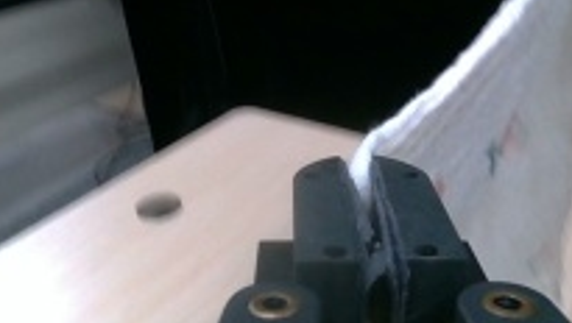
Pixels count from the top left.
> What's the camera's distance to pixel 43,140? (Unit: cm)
It's roughly 199.3 centimeters from the lens.
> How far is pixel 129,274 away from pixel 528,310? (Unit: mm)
About 519 millimeters.
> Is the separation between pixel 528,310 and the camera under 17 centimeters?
Yes
